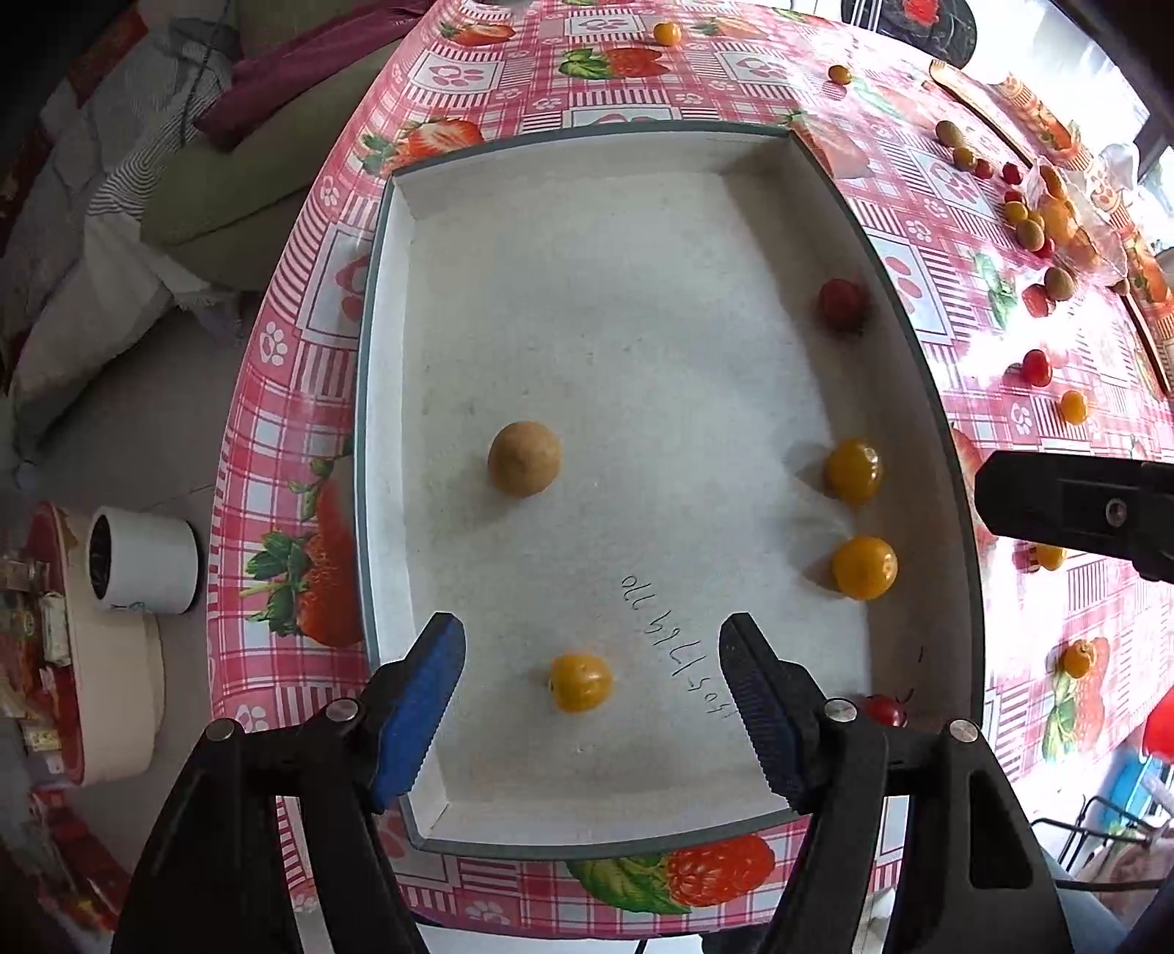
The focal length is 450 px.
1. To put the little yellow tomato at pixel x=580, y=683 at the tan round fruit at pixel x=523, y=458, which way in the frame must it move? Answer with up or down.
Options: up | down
up
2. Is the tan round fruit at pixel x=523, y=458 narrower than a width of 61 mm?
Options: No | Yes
Yes
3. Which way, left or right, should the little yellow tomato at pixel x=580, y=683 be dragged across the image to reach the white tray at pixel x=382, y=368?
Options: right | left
left
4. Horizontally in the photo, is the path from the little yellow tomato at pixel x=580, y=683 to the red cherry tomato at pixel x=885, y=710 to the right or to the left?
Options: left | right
right
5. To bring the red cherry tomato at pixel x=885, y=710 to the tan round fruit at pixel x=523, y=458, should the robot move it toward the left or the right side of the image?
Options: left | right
left
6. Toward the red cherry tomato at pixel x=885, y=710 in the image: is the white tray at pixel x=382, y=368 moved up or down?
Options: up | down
down
